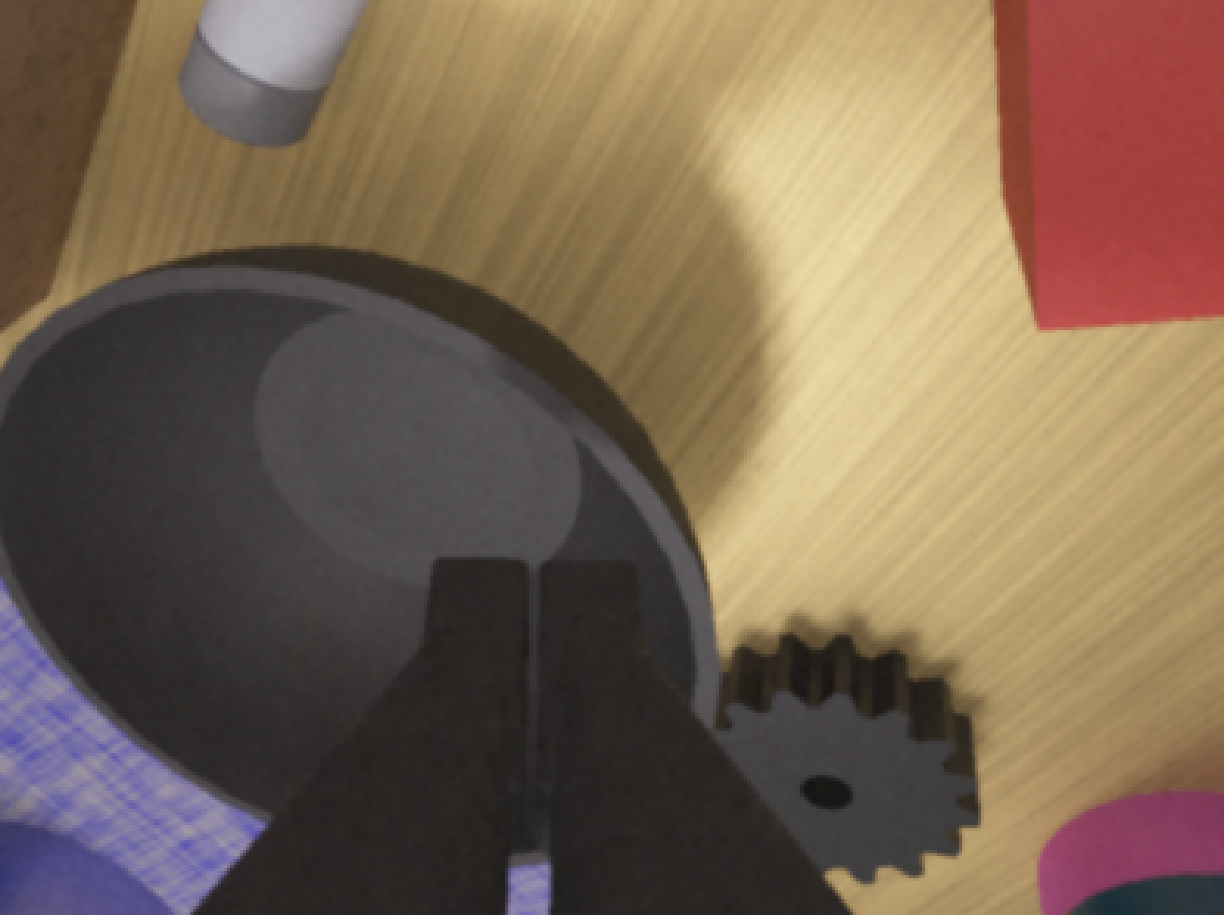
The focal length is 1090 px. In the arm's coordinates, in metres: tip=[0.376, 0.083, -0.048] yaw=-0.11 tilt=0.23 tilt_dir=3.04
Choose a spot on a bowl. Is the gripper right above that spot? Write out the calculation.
Bowl: pixel (306, 499)
Spot straight below the gripper: (598, 409)
Gap right in the picture ≈ -0.054 m
Gap up in the picture ≈ -0.045 m
Picture right, in the arm's axes = (cos(yaw), sin(yaw)) = (cos(-0.11), sin(-0.11)) = (0.994, -0.110)
Picture up, in the arm's axes = (-sin(yaw), cos(yaw)) = (0.110, 0.994)
Move = gap right × picture right + gap up × picture up = -0.054 × (0.994, -0.110) + (-0.045) × (0.110, 0.994) = (-0.059, -0.039) m
Target = tip + move = (0.376, 0.083) + (-0.059, -0.039) = (0.317, 0.044) m
Length of the move = √((-0.059)² + (-0.039)²) = 0.071 m
Lined up (within 0.02 m)? 0.071 ≥ 0.02, so no
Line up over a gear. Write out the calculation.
Gear: pixel (861, 742)
Spot straight below the gripper: (598, 409)
Gap right in the picture ≈ 0.044 m
Gap up in the picture ≈ -0.067 m
Picture right, in the arm's axes = (cos(yaw), sin(yaw)) = (cos(-0.11), sin(-0.11)) = (0.994, -0.110)
Picture up, in the arm's axes = (-sin(yaw), cos(yaw)) = (0.110, 0.994)
Move = gap right × picture right + gap up × picture up = 0.044 × (0.994, -0.110) + (-0.067) × (0.110, 0.994) = (0.036, -0.071) m
Target = tip + move = (0.376, 0.083) + (0.036, -0.071) = (0.412, 0.012) m
Length of the move = √(0.036² + (-0.071)²) = 0.080 m
Lined up before moving (within 0.02 m)? 0.080 ≥ 0.02, so no
